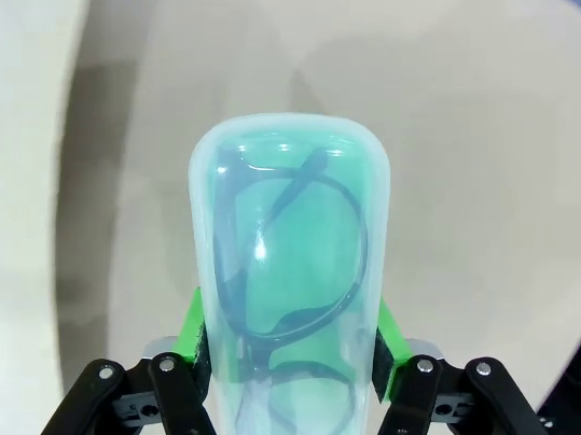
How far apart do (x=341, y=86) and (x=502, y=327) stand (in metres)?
0.19

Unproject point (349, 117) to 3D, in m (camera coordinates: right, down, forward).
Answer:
(0.030, -0.050, 0.191)

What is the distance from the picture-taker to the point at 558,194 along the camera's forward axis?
0.20 meters

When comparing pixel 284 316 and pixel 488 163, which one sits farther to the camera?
pixel 488 163

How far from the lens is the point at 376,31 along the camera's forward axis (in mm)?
177

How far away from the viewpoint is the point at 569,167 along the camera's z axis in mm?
197

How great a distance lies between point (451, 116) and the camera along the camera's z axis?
0.623 feet

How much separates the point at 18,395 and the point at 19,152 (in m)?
0.15

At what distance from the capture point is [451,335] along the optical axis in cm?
23.1

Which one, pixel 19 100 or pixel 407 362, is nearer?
pixel 407 362

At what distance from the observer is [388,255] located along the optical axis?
0.21m

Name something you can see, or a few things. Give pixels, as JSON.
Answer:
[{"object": "clear lid", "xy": [289, 258]}]

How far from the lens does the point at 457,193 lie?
0.665ft

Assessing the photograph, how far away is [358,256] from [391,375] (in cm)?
3.7

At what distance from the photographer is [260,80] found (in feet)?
0.61

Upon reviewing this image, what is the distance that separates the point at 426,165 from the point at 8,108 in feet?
0.67

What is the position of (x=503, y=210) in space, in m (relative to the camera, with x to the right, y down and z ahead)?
(0.125, -0.004, 0.205)
